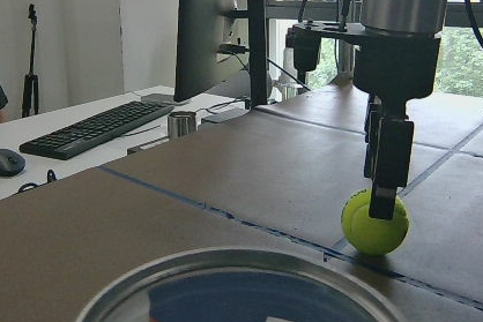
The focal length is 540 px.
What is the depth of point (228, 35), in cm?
127.7
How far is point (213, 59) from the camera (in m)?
1.20
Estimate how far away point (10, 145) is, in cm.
123.8
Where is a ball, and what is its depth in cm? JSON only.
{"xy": [374, 237], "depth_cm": 53.0}
